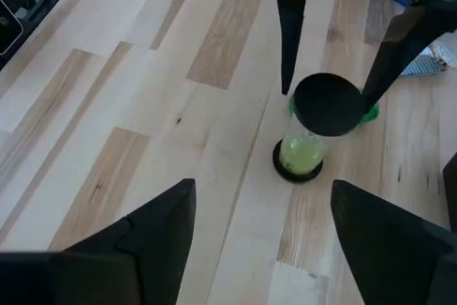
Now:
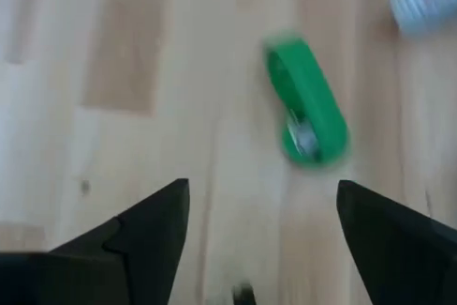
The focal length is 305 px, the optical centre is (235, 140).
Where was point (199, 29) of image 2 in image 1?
[264, 52]
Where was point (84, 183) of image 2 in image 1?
[179, 119]
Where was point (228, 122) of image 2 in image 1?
[273, 104]
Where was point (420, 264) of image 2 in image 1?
on the gripper
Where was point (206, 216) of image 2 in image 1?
[250, 153]
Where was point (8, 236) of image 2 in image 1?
[127, 138]
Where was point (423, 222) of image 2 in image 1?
on the gripper
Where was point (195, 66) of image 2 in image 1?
[258, 71]
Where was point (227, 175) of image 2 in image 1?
[267, 133]
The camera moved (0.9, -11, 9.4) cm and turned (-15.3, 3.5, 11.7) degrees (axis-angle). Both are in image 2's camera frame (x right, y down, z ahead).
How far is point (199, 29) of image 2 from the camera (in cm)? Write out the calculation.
Same point in image 1: (264, 52)
Lens distortion: small
With the camera's turn undone = (264, 52) rotated by (15.3, -3.5, -11.7) degrees = (218, -48)
Disparity in y = -48 - 29 = -77 px
Pixels from centre = -48 - 140 = -188 px
Depth = (focal length × move down - pixels from centre × move ahead) / disparity = (305 × (-11) - (-188) × 9.4) / (-77) = (-3355 - (-1767.2)) / (-77) = -1587.8 / (-77) = 20.6 cm
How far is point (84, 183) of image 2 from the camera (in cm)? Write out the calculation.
Same point in image 1: (179, 119)
Lens distortion: small
With the camera's turn undone = (179, 119) rotated by (15.3, -3.5, -11.7) degrees = (144, 48)
Disparity in y = 48 - 183 = -135 px
Pixels from centre = 48 - 140 = -92 px
Depth = (focal length × move down - pixels from centre × move ahead) / disparity = (305 × (-11) - (-92) × 9.4) / (-135) = (-3355 - (-864.8)) / (-135) = -2490.2 / (-135) = 18.4 cm
